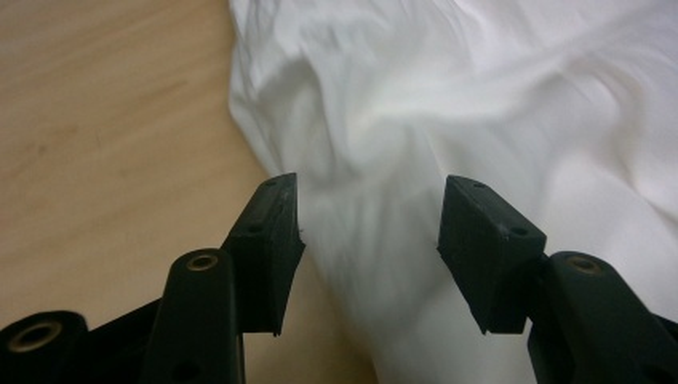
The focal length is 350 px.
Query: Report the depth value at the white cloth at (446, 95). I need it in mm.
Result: Approximately 203mm
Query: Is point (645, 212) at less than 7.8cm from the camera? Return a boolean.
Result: False
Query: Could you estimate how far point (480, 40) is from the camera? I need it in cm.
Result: Approximately 22.3cm
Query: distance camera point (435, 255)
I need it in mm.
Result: Approximately 160mm
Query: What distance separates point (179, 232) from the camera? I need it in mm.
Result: Approximately 177mm
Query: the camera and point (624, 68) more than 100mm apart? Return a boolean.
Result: True
